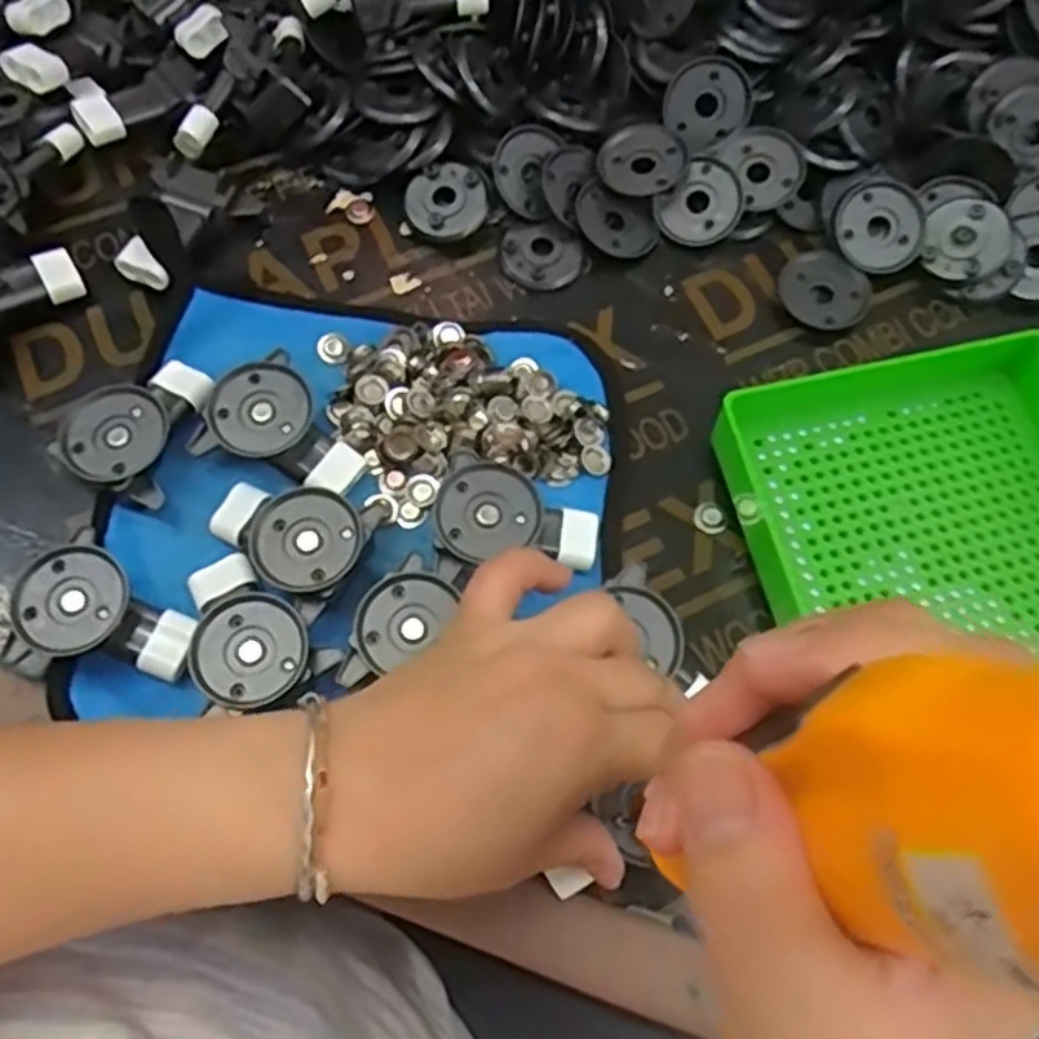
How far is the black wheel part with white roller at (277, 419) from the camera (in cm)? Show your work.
Edges: (201, 414), (365, 461)
Actual size ≈ 7.1 cm
Size in the image = √((365 - 201)² + (461 - 414)²) = 171 px
Focal length ≈ 900 px
Distance = focal length × actual size / size in the image = 900 × 7.1 / 171 = 37.4 cm
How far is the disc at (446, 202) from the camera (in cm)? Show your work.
Edges: (403, 202), (488, 202)
Actual size ≈ 4.1 cm
Size in the image = 488 - 403 = 85 px
Distance = focal length × actual size / size in the image = 900 × 4.1 / 85 = 43.4 cm
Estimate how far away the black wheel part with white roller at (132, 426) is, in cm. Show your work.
Edges: (175, 360), (117, 492)
Actual size ≈ 6.1 cm
Size in the image = √((175 - 117)² + (492 - 360)²) = 144 px
Distance = focal length × actual size / size in the image = 900 × 6.1 / 144 = 38.1 cm
